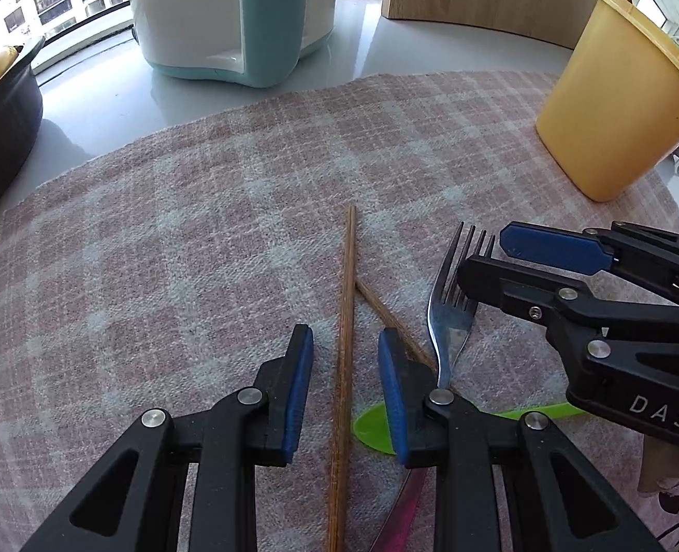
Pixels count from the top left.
Does the lime-green plastic spoon at pixel 373,428 or the point at 420,310 sit farther from the camera?
point at 420,310

Let me know the depth of the long brown wooden chopstick at pixel 345,343. Answer in inches. Digits only.
4.9

Check whether the point at 377,373 lies at a greater depth than the point at 552,310. Answer yes or no.
Yes.

